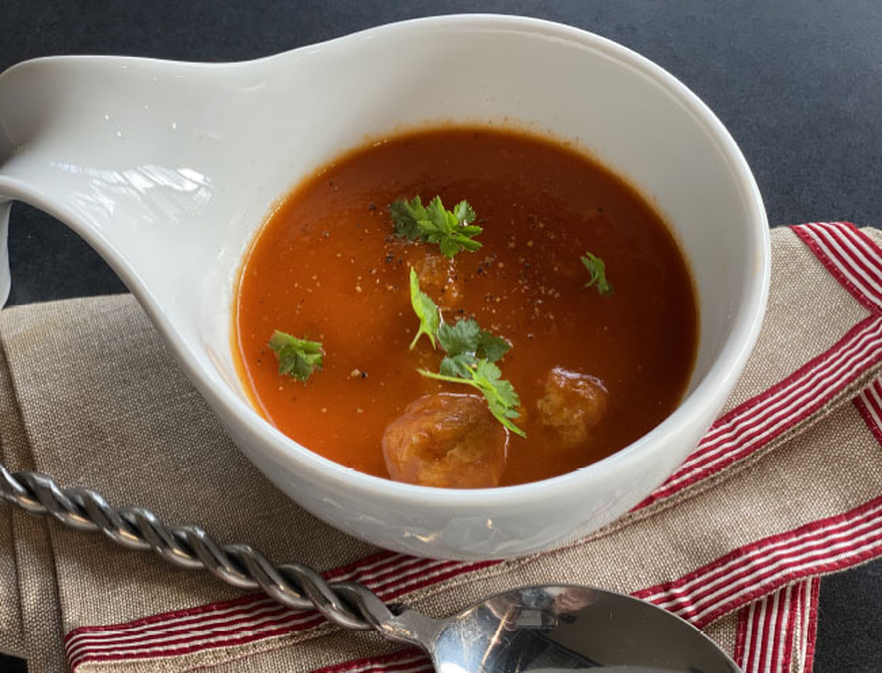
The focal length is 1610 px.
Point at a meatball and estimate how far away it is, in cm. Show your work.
Location: (445, 443)
Opposite edges: (383, 441), (505, 445)
Apparent size = √((505 − 383)² + (445 − 441)²) = 122 px
Physical size ≈ 2.9 cm
Distance from the camera = focal length × physical size / apparent size = 1610 × 2.9 / 122 = 38.3 cm
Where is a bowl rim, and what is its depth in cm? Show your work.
Location: (687, 405)
Opposite edges: (410, 502), (711, 111)
Apparent size = √((711 − 410)² + (502 − 111)²) = 493 px
Physical size ≈ 10.8 cm
Distance from the camera = focal length × physical size / apparent size = 1610 × 10.8 / 493 = 35.3 cm
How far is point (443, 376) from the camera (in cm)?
38.5
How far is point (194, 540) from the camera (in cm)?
39.0
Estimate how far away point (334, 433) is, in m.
0.39
